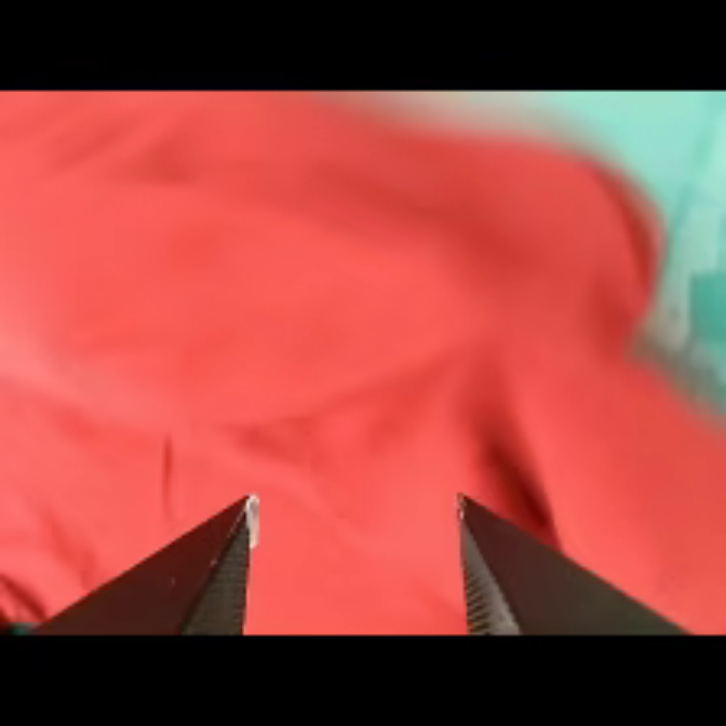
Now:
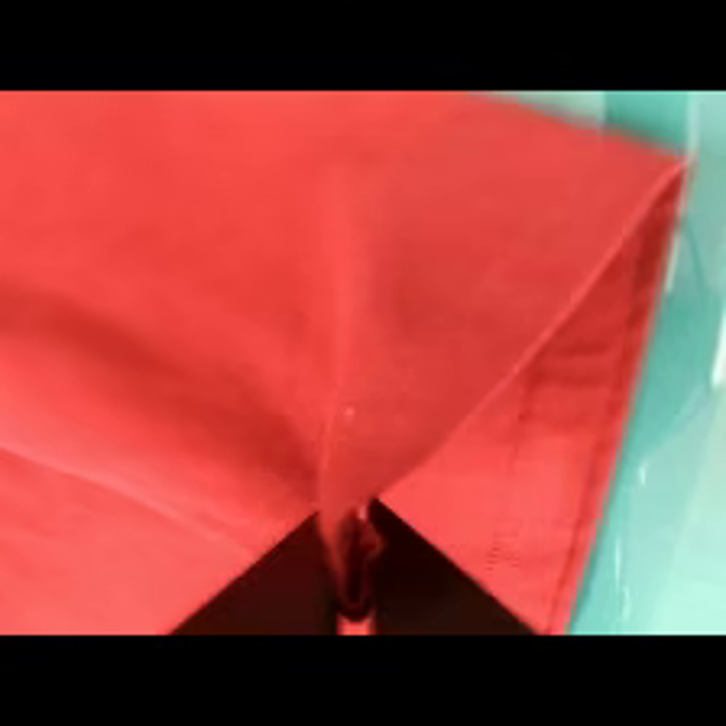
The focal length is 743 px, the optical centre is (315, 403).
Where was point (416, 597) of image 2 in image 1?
on the gripper
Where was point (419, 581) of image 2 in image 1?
on the gripper
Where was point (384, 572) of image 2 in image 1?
on the gripper
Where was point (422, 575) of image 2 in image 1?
on the gripper
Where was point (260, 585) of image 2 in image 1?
on the gripper
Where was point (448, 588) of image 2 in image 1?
on the gripper
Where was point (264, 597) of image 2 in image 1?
on the gripper
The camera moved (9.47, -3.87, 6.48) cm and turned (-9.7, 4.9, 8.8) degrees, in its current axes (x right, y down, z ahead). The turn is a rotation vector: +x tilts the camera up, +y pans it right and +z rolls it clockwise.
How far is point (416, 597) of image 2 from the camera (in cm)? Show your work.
In image 1: it moves with the camera, so can't triangulate
Estimated depth ≈ 11.4 cm
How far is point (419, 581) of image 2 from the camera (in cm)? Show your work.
In image 1: it moves with the camera, so can't triangulate
Estimated depth ≈ 11.9 cm
